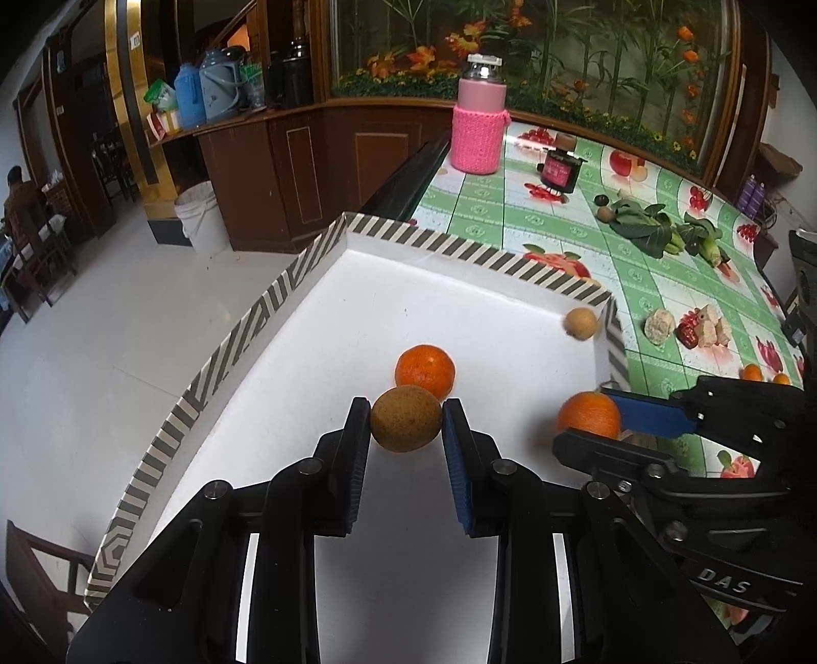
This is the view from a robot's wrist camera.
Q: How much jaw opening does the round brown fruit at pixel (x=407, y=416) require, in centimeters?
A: 2.5 centimeters
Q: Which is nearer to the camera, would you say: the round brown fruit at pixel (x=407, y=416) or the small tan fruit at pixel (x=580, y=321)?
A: the round brown fruit
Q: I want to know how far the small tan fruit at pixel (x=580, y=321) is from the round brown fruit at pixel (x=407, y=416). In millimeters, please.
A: 169 millimeters
